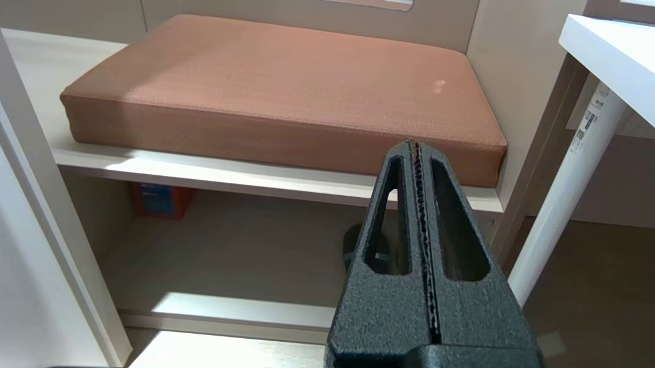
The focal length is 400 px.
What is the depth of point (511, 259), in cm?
67.4
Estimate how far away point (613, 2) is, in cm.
43.8
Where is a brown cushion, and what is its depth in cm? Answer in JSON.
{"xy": [298, 87], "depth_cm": 66.5}
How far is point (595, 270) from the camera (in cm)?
109.5
